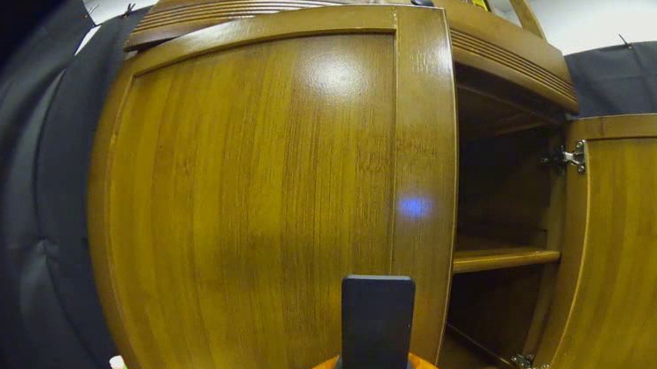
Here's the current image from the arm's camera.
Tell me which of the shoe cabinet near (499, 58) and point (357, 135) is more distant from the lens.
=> The shoe cabinet near (499, 58)
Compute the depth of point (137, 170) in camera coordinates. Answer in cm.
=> Roughly 16.2cm
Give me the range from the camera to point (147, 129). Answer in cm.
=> Roughly 16.3cm
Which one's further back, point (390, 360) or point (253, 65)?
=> Point (253, 65)
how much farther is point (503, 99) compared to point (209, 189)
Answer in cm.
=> Roughly 10.6cm
